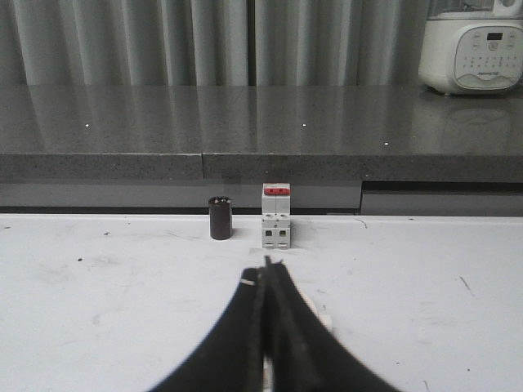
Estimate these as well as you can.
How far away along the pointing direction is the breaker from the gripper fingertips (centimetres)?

Roughly 35.5cm.

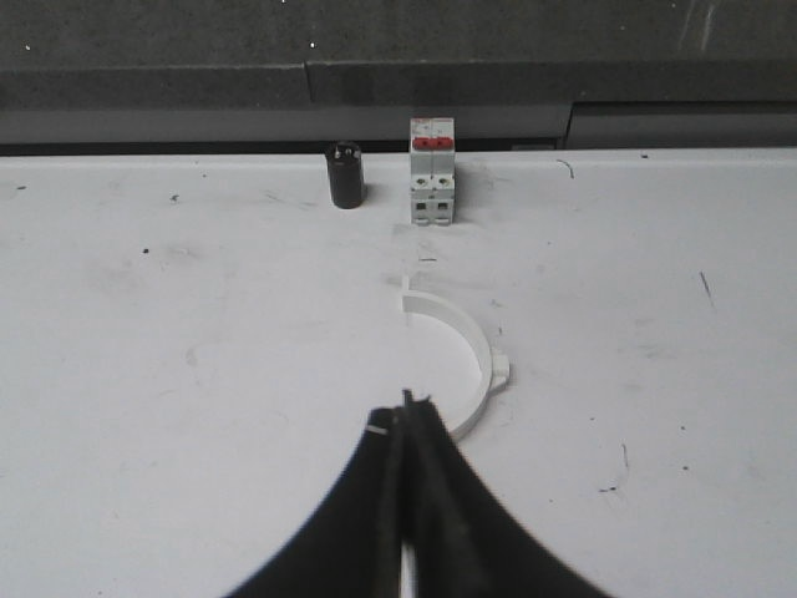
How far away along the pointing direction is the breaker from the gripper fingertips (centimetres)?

Roughly 39.0cm.

